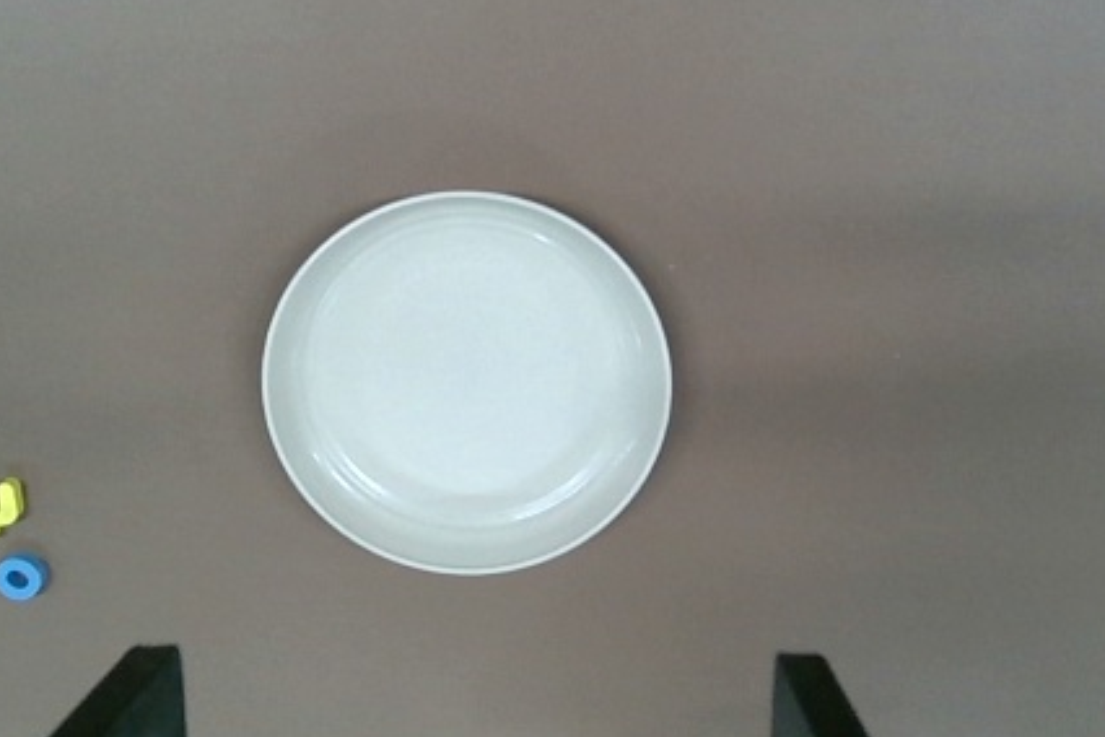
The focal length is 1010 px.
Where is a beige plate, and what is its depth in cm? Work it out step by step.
Location: (465, 380)
Edges: (263, 384), (673, 384)
Size in the image = 673 − 263 = 410 px
Actual size ≈ 20.0 cm
Distance from the camera = focal length × actual size ÷ size in the image = 1010 × 20.0 ÷ 410 = 49.3 cm
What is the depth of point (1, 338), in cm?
50.2
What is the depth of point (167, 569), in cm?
54.0
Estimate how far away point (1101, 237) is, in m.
0.49
